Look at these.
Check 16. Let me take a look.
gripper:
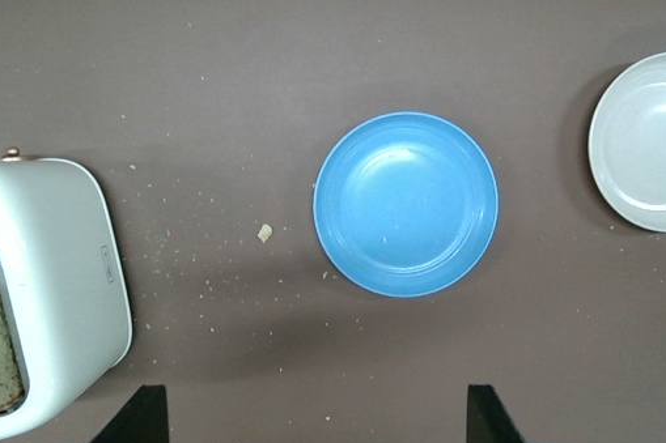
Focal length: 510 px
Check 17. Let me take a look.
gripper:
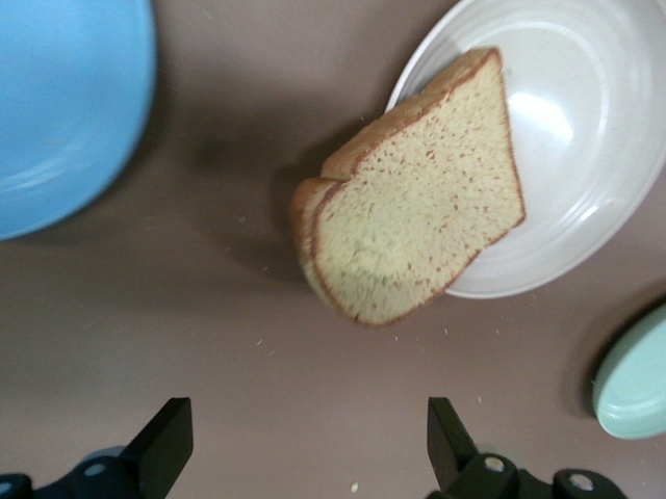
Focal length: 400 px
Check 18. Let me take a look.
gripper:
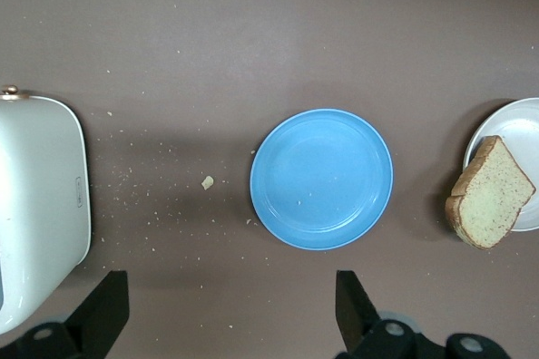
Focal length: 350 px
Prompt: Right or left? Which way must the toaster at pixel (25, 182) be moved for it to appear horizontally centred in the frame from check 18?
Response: right

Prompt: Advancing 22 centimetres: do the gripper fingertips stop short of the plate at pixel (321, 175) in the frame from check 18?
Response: Yes.

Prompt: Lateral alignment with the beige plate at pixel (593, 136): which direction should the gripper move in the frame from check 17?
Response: right

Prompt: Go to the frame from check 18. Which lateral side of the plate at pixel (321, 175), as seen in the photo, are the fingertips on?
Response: left

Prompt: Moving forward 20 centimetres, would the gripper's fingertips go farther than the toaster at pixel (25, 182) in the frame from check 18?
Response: Yes.

